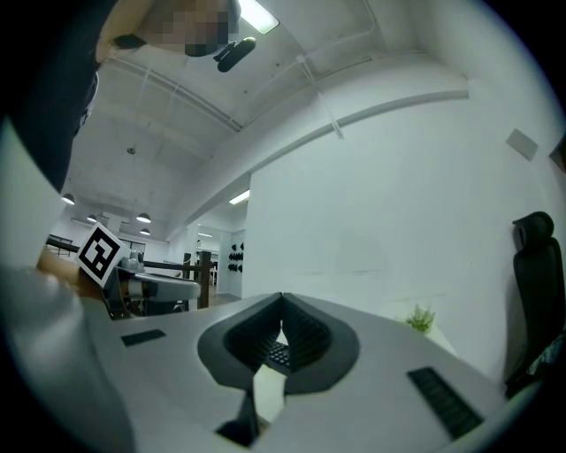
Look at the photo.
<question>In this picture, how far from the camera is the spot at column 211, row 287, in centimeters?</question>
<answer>The depth is 467.4 centimeters.</answer>
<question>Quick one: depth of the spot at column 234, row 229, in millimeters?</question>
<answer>I'd estimate 4565 millimeters.</answer>
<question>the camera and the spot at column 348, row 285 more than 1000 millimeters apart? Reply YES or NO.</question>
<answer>NO</answer>
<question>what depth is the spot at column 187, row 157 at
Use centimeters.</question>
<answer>Somewhere near 283.1 centimeters.</answer>
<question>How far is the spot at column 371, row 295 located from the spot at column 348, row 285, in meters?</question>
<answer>Close to 0.129 meters.</answer>
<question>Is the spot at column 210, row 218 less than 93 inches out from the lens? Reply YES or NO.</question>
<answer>NO</answer>
